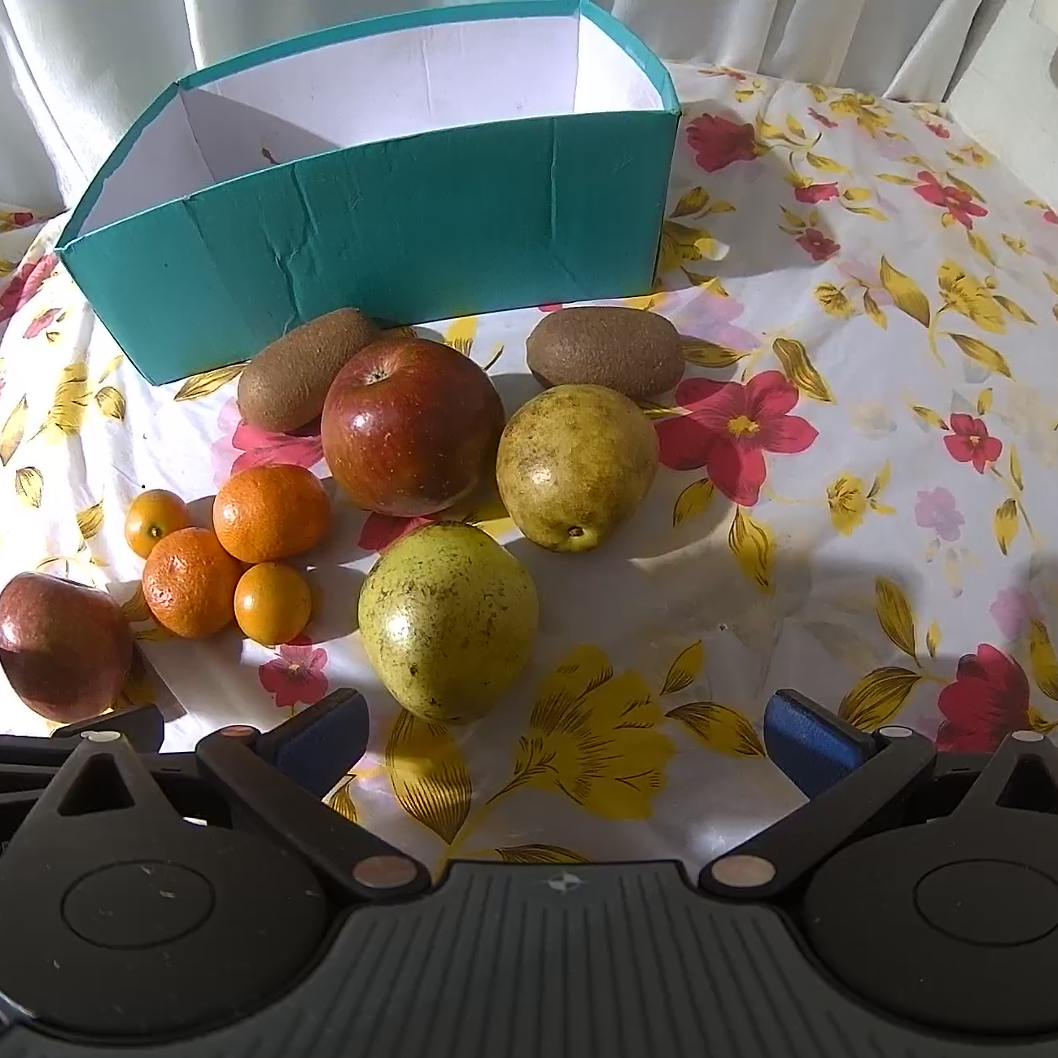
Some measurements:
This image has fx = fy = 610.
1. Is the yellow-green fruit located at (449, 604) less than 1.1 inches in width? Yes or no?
No.
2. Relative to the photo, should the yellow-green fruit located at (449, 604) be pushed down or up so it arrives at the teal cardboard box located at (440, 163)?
Up.
